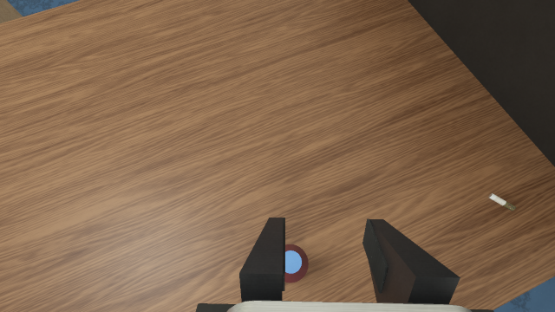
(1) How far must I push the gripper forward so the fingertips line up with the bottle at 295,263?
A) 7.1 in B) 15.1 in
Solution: A
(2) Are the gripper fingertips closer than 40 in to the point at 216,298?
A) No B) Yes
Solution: B
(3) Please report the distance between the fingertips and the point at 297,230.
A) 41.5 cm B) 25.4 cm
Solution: A
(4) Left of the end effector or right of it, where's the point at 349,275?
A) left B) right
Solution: B
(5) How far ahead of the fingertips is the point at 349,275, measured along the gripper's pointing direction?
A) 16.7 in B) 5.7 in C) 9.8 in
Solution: C
